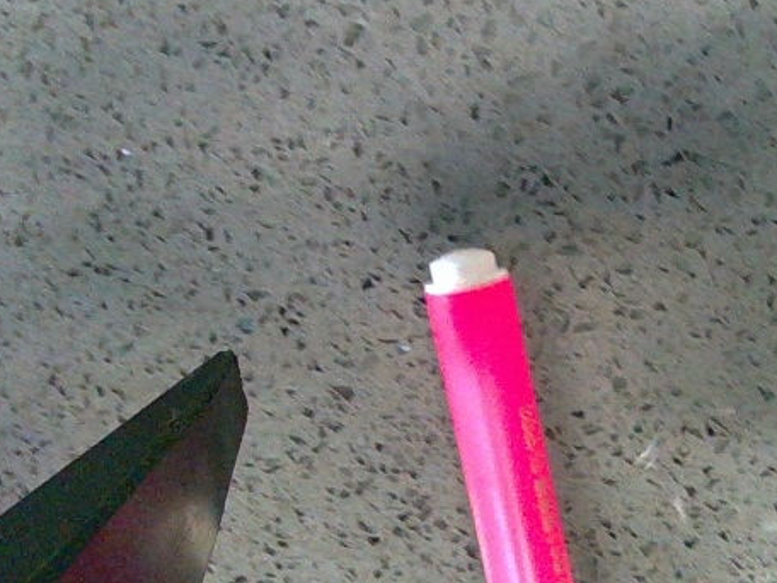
To be level with the pink pen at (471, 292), the gripper must still advance 1.8 centimetres.
To point right at the pink pen, I need to shift 0.5 centimetres left and 0.2 centimetres up.
